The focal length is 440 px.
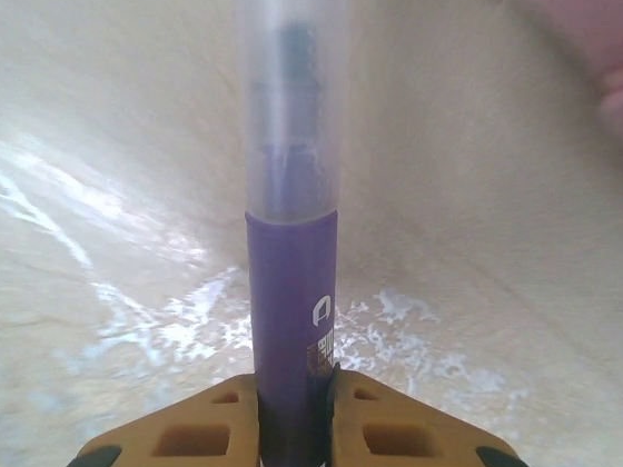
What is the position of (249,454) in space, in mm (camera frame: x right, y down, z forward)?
(-9, 31, 61)

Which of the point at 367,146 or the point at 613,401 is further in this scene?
the point at 613,401

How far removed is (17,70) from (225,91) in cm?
5.0

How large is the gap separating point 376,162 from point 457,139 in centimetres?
2.1

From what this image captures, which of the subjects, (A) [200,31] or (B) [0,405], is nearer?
(A) [200,31]

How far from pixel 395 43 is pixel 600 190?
0.066 metres

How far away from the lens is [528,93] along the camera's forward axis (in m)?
0.108

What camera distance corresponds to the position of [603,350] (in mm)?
131

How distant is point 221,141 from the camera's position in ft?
0.357

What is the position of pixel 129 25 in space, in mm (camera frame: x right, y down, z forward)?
(-42, -48, 100)

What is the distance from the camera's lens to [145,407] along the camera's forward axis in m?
0.132

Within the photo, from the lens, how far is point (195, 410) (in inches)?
2.87

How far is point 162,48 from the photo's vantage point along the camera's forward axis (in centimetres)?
10.2

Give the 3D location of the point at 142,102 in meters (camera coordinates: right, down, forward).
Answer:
(-0.041, -0.032, 0.105)

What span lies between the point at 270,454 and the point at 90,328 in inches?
2.80

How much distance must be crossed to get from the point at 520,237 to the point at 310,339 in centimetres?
7.3

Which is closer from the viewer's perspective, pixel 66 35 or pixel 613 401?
pixel 66 35

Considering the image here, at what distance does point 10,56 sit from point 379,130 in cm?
9.0

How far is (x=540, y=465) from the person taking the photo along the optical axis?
0.471ft

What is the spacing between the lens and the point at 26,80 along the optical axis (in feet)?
0.337

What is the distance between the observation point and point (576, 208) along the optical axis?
0.386 ft
